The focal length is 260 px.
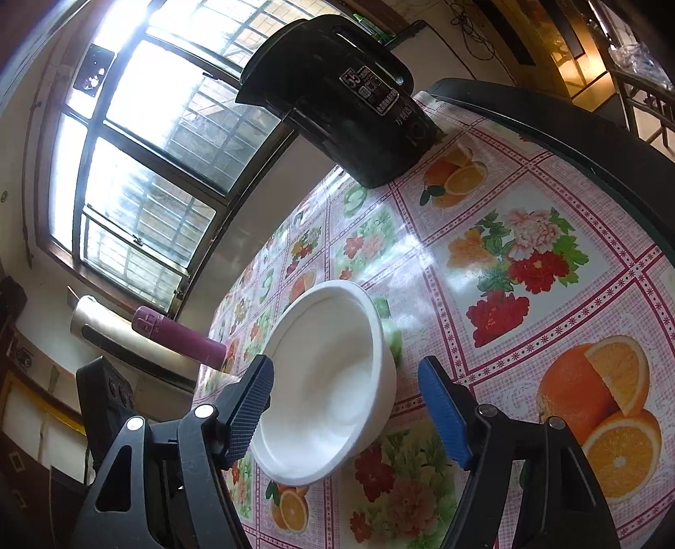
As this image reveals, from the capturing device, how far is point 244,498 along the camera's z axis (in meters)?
0.22

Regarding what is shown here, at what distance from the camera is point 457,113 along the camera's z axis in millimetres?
266

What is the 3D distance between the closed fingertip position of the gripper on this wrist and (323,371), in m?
0.11

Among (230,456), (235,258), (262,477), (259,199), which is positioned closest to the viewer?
(230,456)

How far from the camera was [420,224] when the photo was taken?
0.743 ft

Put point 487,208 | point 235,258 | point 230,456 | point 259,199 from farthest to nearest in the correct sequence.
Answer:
point 235,258
point 259,199
point 487,208
point 230,456

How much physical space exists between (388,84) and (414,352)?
0.30m

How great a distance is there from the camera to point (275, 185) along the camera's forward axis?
3.679 ft

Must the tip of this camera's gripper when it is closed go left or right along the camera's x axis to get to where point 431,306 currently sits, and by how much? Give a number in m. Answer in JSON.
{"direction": "right", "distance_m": 0.061}

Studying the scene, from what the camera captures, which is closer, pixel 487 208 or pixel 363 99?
pixel 487 208

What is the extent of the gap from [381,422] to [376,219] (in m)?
0.23

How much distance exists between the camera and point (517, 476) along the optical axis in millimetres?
78

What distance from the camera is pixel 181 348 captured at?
0.47 meters

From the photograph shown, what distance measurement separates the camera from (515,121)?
170 mm

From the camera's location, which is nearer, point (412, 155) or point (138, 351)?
point (412, 155)

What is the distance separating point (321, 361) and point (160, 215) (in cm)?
173.9

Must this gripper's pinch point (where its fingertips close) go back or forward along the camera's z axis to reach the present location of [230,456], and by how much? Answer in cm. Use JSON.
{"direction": "back", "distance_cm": 6.4}

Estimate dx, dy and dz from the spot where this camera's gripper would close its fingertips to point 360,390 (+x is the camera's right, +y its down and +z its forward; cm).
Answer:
(1.1, 4.0, 5.9)

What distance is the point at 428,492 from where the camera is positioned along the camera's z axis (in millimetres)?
108

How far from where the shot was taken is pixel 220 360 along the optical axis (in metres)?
0.51

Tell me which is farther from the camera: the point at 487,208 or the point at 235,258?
the point at 235,258

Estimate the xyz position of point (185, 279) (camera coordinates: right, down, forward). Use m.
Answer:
(-1.144, -0.077, 1.613)

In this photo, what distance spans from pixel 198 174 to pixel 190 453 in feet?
5.07

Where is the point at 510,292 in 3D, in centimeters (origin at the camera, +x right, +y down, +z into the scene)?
(9.9, 0.1, 13.3)

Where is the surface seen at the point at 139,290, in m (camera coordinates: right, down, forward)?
(-1.823, 0.002, 1.769)

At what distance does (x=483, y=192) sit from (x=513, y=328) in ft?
0.40

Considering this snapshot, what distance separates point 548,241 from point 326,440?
0.707ft
